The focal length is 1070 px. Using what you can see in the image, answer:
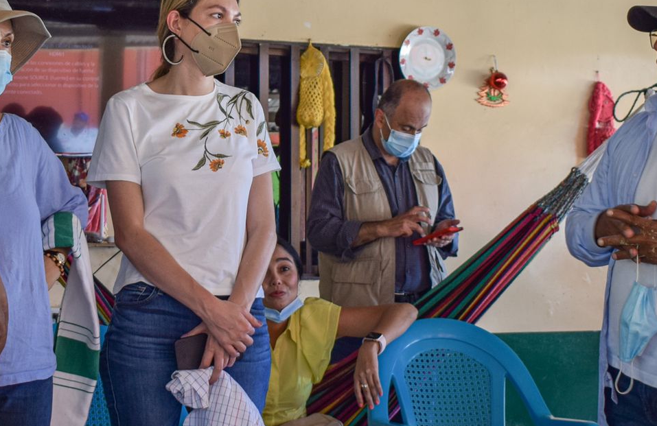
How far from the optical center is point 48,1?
3.93 m

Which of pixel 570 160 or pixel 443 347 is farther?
pixel 570 160

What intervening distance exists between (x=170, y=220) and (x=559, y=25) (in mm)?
3240

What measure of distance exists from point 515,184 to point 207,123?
9.47 feet

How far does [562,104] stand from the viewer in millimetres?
4825

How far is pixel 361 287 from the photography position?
3442 millimetres

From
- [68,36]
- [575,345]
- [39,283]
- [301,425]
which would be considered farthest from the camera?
[575,345]

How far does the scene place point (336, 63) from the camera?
4501mm

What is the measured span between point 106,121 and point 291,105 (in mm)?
2351

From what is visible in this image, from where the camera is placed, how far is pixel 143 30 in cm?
407

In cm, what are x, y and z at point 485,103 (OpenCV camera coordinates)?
(69, -48, 467)

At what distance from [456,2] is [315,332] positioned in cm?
218

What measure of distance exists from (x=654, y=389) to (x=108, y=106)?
1.18 m

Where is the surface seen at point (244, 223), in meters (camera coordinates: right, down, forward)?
(-0.17, 0.02, 2.10)

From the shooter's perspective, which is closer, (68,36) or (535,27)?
(68,36)

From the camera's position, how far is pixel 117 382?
6.38 feet

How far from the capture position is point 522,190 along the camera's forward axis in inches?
187

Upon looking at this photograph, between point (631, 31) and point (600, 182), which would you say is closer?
point (600, 182)

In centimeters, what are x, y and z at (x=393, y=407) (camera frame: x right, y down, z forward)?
(18, 55, 302)

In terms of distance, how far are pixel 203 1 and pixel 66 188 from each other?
48cm

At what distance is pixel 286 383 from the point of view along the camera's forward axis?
114 inches

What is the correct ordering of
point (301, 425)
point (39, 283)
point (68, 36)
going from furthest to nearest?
point (68, 36)
point (301, 425)
point (39, 283)

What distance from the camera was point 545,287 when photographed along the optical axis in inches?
189
